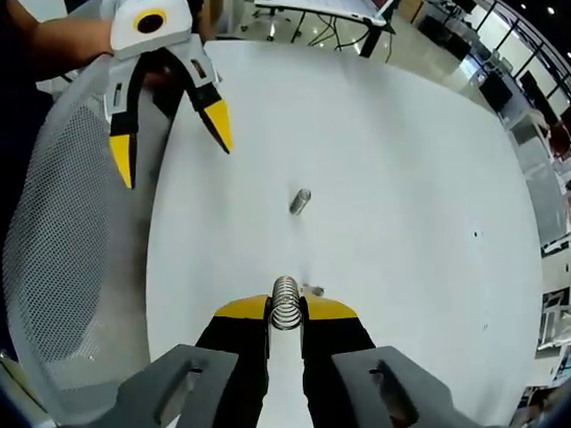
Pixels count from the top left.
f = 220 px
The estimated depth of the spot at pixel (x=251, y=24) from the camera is one hundred sixty-five centimetres.
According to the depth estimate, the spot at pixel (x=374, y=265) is twenty-eight centimetres from the camera.
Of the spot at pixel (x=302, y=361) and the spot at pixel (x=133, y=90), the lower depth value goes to the spot at pixel (x=133, y=90).
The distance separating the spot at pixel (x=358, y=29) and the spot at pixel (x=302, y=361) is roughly three hundred twenty-two centimetres.
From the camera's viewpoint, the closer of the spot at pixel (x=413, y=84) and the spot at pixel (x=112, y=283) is the spot at pixel (x=112, y=283).
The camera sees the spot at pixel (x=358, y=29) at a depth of one hundred ninety-nine centimetres.
